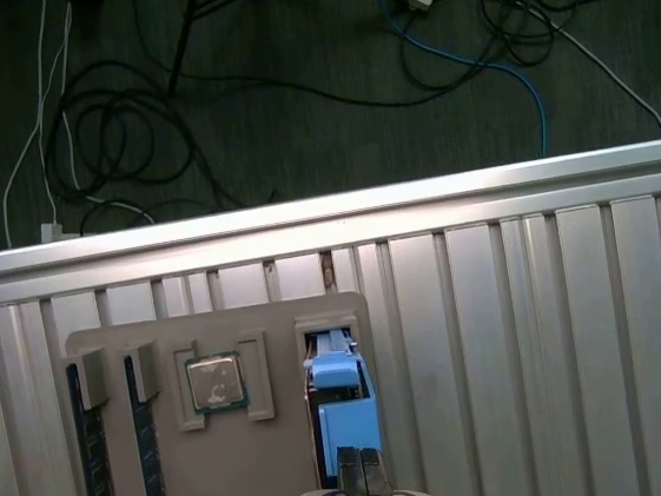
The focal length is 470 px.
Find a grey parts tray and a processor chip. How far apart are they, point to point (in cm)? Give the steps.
Grey parts tray: pixel (182, 465), depth ≈ 32.1 cm
Processor chip: pixel (216, 379), depth ≈ 30.6 cm
Difference across the image ≈ 6.9 cm
Depth difference = 32.1 - 30.6 = 1.5 cm
Total distance = √(difference across the image² + depth difference²) = √(6.9² + 1.5²) = 7.1 cm
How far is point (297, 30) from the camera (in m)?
1.137
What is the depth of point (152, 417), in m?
0.318
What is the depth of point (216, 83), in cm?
114.1
